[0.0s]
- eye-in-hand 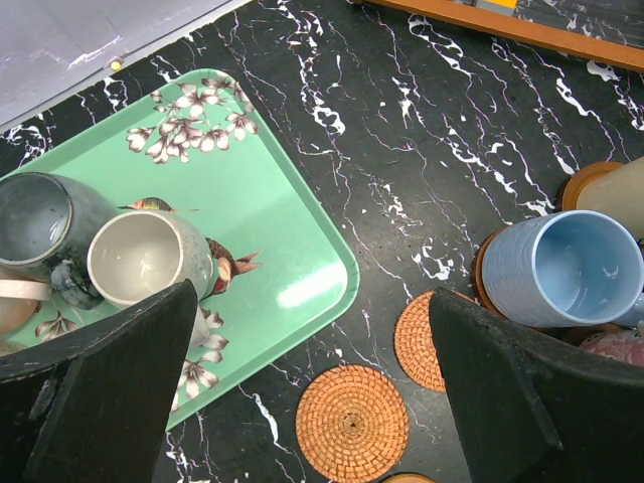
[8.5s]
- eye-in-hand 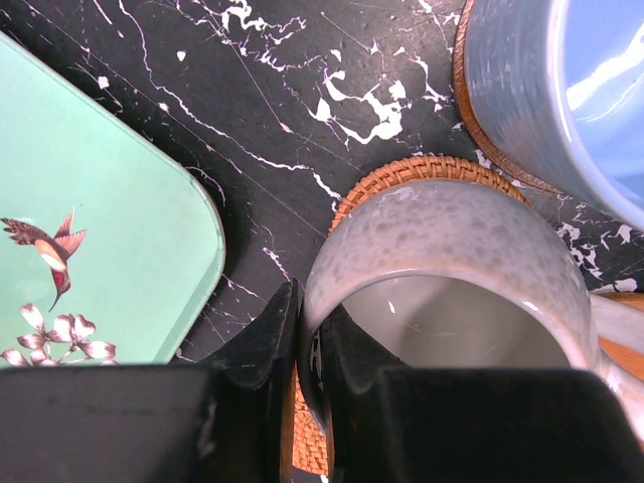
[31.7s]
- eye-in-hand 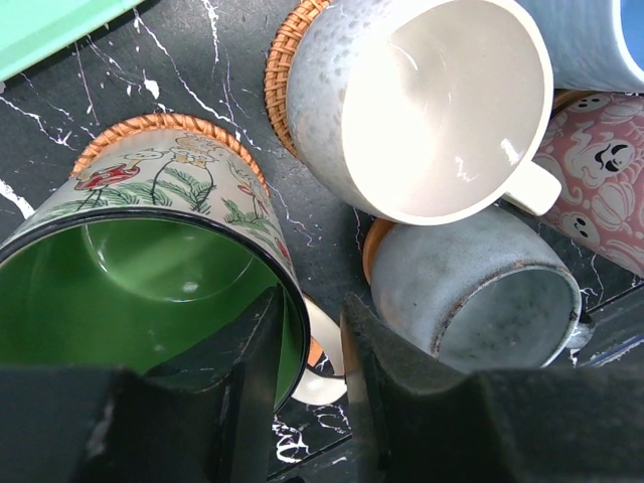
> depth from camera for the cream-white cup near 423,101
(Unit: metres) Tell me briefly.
Depth: 0.196 m.
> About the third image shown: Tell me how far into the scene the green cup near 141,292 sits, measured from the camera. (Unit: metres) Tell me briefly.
It's roughly 0.204 m from the lens.
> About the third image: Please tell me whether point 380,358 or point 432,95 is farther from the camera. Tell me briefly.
Point 432,95, it's more distant.
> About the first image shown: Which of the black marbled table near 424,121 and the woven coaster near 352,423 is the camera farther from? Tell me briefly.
That's the black marbled table.
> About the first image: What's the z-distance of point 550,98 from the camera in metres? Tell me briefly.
0.440 m or so.
